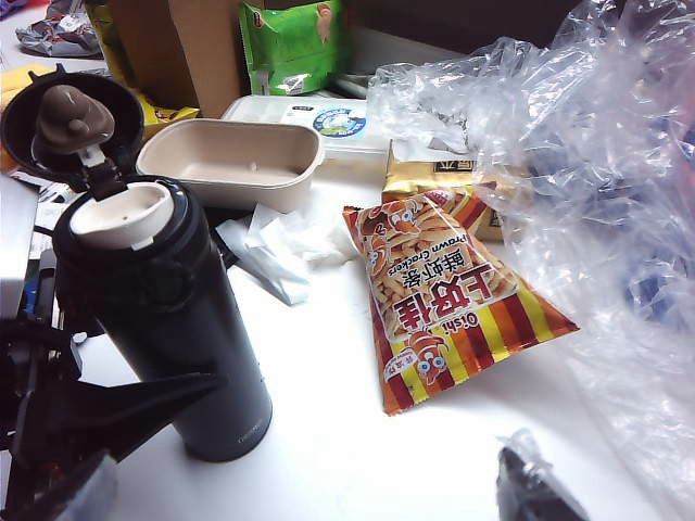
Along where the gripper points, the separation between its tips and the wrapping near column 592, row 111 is 27.4 cm.
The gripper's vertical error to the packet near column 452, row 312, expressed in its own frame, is 13.9 cm down.
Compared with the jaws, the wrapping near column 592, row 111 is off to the right.
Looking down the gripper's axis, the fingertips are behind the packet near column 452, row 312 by 22.5 cm.
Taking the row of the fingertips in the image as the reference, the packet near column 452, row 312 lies above it.
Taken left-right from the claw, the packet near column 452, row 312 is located 7.6 cm right.
